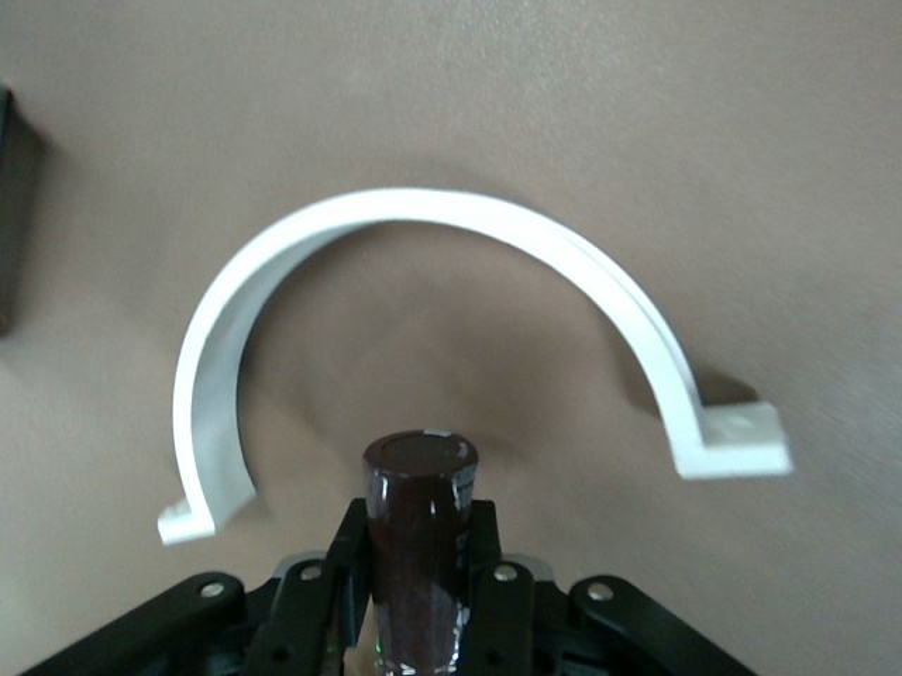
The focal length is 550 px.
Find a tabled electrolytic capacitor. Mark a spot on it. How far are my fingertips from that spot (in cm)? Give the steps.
Where the fingertips would meet: at (421, 550), depth ≈ 16.4 cm
Tabled electrolytic capacitor: at (420, 472), depth ≈ 12.7 cm
Forward = object depth − fingertip depth = 12.7 − 16.4 = -3.7 cm
Right of the fingertips ≈ 0.2 cm
Down from the fingertips ≈ -3.2 cm
Total distance = √(forward² + right² + down²) = √((-3.7)² + 0.2² + (-3.2)²) = 4.9 cm
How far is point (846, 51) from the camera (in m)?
0.124
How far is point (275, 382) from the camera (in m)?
0.188
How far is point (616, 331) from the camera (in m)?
0.154
